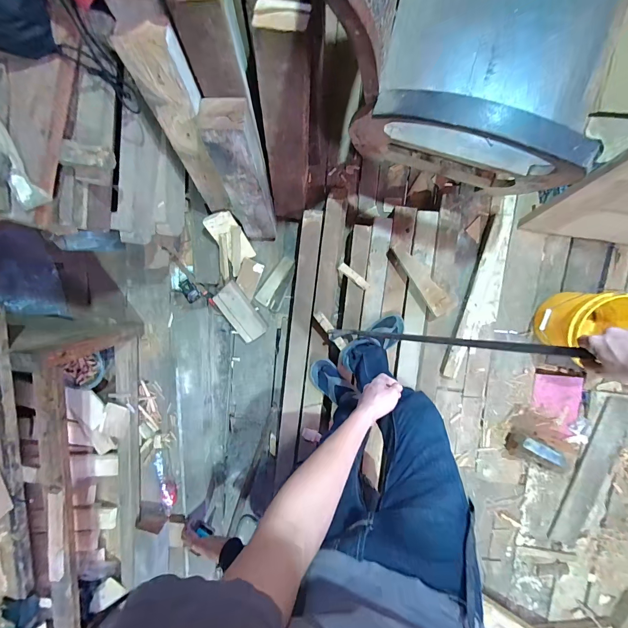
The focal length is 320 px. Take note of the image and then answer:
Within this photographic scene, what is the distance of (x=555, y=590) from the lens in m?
1.392

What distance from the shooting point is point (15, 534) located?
3.495 feet

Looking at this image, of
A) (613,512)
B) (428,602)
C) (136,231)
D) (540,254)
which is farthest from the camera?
(613,512)

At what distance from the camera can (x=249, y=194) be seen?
1.028 meters

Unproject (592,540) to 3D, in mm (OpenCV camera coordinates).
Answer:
(1160, 941, 1348)

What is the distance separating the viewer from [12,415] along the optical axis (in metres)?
1.005

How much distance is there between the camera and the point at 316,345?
1.223 metres

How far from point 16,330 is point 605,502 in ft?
7.800

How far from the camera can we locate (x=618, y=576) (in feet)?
4.423

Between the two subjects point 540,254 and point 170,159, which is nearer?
point 170,159

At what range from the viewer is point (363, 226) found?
115.1 centimetres

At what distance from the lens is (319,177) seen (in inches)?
48.43

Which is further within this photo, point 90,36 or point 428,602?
point 90,36

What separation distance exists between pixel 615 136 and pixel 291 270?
48.60 inches

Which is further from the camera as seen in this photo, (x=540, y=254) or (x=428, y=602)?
(x=540, y=254)

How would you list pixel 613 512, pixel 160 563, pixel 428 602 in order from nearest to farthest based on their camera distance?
pixel 428 602 < pixel 613 512 < pixel 160 563

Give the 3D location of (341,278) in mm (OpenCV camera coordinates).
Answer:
(110, -142, 1287)

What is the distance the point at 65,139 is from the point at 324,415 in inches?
45.66

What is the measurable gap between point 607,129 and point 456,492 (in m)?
1.334

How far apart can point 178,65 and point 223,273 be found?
0.725 meters

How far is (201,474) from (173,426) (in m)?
0.250

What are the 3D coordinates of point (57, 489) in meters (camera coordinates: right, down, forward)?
(-0.855, 0.585, 1.078)

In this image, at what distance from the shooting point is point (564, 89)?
786 millimetres
